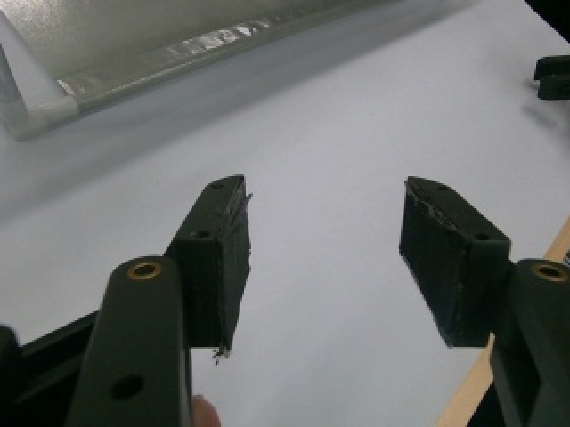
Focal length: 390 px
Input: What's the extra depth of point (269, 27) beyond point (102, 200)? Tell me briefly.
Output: The distance from the camera to point (269, 27) exceeds that to point (102, 200) by 3.9 inches.
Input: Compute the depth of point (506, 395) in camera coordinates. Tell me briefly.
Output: Point (506, 395) lies at roughly 2.7 inches from the camera.
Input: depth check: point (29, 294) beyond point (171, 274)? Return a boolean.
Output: true
